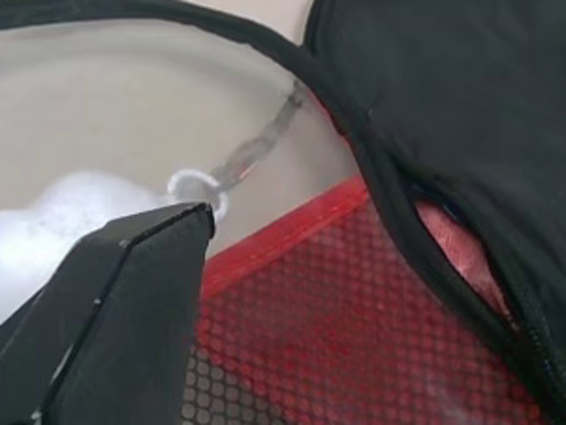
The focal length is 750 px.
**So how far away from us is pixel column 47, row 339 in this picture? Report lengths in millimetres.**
Roughly 69 mm from the viewpoint.

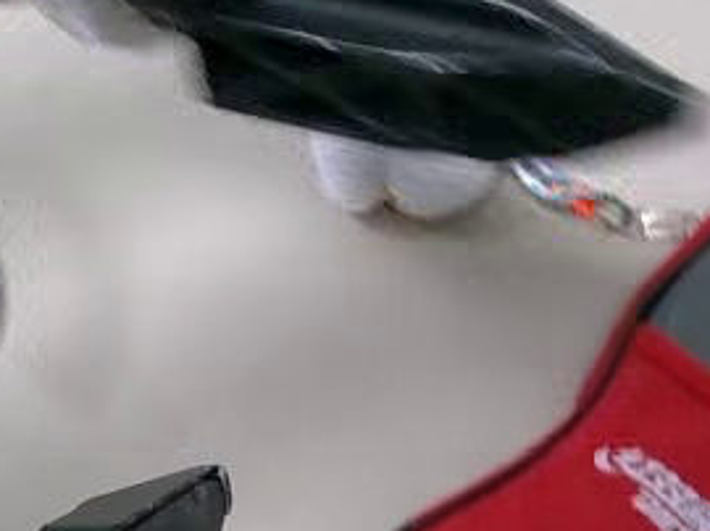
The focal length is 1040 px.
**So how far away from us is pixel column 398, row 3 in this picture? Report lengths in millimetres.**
Roughly 156 mm from the viewpoint.

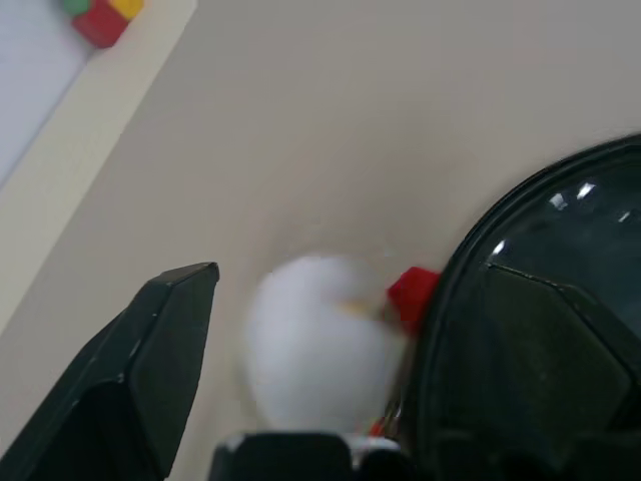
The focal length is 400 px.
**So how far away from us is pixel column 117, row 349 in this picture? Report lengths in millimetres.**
Roughly 61 mm from the viewpoint.

